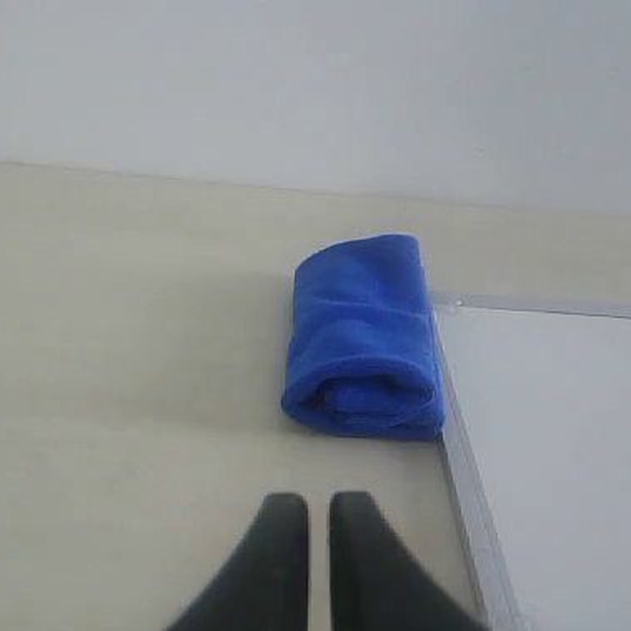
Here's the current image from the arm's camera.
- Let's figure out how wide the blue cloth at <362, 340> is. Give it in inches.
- 3.0 inches
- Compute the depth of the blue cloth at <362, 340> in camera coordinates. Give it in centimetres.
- 41.5 centimetres
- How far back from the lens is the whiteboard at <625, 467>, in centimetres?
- 42.9 centimetres
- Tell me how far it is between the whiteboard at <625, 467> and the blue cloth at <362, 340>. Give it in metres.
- 0.153 metres
